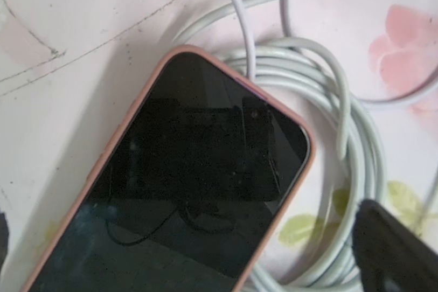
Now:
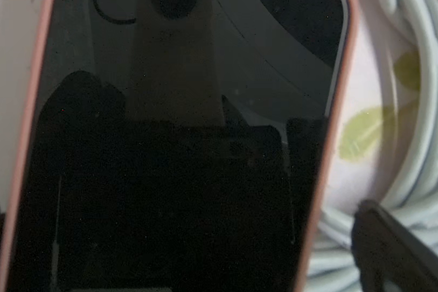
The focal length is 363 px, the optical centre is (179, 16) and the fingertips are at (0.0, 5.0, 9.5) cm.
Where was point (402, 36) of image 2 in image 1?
[344, 176]
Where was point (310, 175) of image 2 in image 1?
[256, 238]
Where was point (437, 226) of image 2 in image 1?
out of view
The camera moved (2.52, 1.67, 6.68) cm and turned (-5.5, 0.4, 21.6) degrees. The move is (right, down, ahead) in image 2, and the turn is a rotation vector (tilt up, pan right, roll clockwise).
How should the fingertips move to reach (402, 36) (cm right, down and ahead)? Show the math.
In image 1: (344, 176)
Lens distortion: small, but non-square pixels can throw off triangulation
Depth by eye ≈ 13.2 cm
Right of the camera = (x - centre x) * depth / focal length = (402 - 179) * 13.2 / 363 = 8.1 cm
Down from the camera = (y - centre y) * depth / focal length = (36 - 16) * 13.2 / 363 = 0.7 cm
From the fingertips = (right, down, depth) - fingertips = (8.1, 0.7, 13.2) - (0.0, 5.0, 9.5) = (8.1, -4.3, 3.7) cm
If I closed now, would that point be between the fingertips? no
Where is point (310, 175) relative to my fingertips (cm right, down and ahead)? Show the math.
In image 1: (256, 238)
Lens distortion: small, but non-square pixels can throw off triangulation
Depth by eye ≈ 8.9 cm
Right of the camera ≈ 3.2 cm
Down from the camera ≈ 3.7 cm
From the fingertips = (right, down, depth) - fingertips = (3.2, 3.7, 8.9) - (0.0, 5.0, 9.5) = (3.2, -1.3, -0.6) cm
If I closed now, would that point be between the fingertips? maybe
